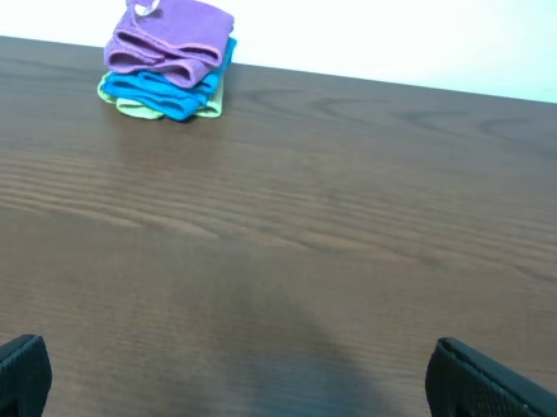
- Find the depth of the cloth near (171, 34). A rough figure will do. Reply in plain English.
- From the viewpoint of this photo, the cloth near (171, 34) is 40 centimetres away.
- The spot at (388, 197) vs the spot at (317, 23): is the first one farther from the camera? Yes or no?
- No.
- What's the depth to the spot at (263, 327)? A rough figure will do. Reply in plain English.
- By my estimate, the spot at (263, 327) is 27 centimetres from the camera.
- Judging by depth only, is the spot at (331, 303) nearer to the viewer than the spot at (491, 93)? Yes or no?
- Yes.
- Next: the spot at (324, 231) or the spot at (484, 62), which is closer to the camera? Reply in plain English.
- For the spot at (324, 231) versus the spot at (484, 62), closer to the camera is the spot at (324, 231).
